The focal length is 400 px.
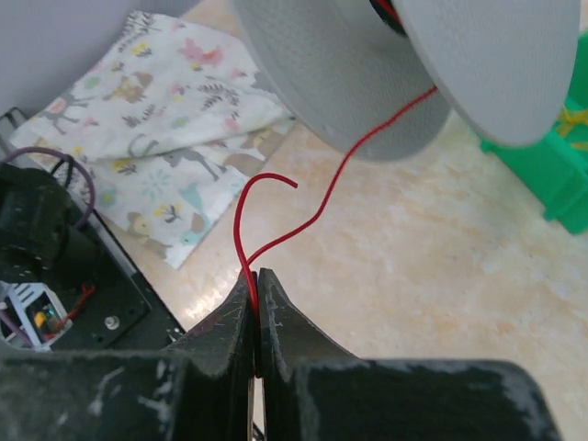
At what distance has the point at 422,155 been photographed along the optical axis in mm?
427

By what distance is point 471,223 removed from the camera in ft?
1.267

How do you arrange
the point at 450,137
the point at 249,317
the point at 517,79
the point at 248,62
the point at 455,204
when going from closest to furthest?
the point at 249,317 → the point at 517,79 → the point at 455,204 → the point at 450,137 → the point at 248,62

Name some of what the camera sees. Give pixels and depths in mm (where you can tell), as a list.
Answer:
- red cable (324, 204)
- spool (468, 64): 131 mm

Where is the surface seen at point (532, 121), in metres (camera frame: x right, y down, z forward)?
(0.095, -0.040, 0.164)

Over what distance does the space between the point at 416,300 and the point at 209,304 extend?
0.644ft

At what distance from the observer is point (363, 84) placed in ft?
0.621

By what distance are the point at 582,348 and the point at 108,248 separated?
457 mm

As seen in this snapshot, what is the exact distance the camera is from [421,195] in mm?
407

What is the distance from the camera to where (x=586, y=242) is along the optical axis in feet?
1.193

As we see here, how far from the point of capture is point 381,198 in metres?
0.412

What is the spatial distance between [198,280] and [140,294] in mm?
62

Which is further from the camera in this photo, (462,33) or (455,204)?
(455,204)

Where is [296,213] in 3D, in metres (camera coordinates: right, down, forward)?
(0.002, -0.007, 0.418)

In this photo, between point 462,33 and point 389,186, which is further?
point 389,186

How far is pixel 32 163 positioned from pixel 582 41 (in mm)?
631

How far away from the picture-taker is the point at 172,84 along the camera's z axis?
522mm

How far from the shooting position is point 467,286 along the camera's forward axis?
362 millimetres
